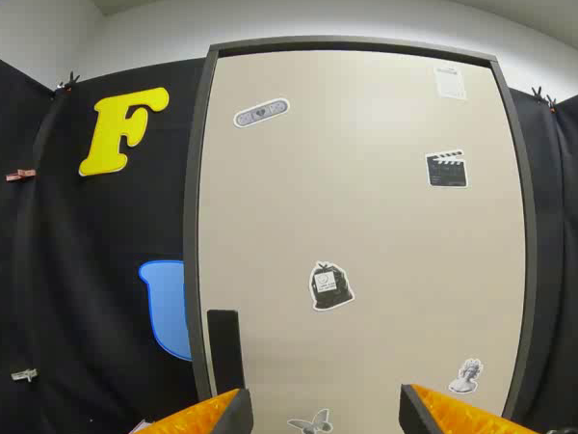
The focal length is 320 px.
### Measure the dark handle seen at (x=224, y=351) to the shoe cabinet door seen at (x=366, y=284), straight line.
14.9 centimetres.

### Range to point (x=196, y=138)?
30.7 centimetres.

### So how far away from us is point (x=368, y=353) in this picture?
25.1 centimetres.

### How far off is the dark handle seen at (x=224, y=351) from whoever took this picture?
26.4 centimetres.

### Tell me the distance between point (x=196, y=138) and point (x=212, y=78).
8.9 centimetres.

